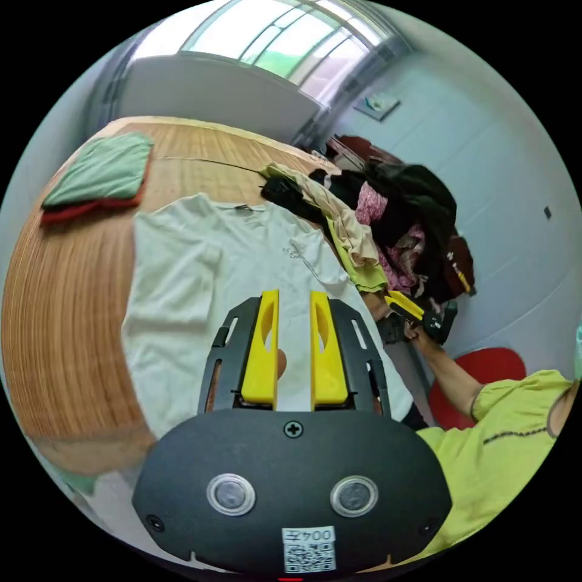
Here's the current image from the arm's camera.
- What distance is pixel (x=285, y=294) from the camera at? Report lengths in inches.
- About 16.3 in.
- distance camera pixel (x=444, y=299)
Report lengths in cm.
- 129.9 cm.
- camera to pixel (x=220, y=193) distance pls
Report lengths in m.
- Roughly 0.480 m from the viewpoint.
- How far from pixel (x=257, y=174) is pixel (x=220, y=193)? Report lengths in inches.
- approx 12.3 in
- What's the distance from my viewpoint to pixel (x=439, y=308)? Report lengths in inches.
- That's 48.6 in.
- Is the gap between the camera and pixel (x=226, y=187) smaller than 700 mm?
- Yes.
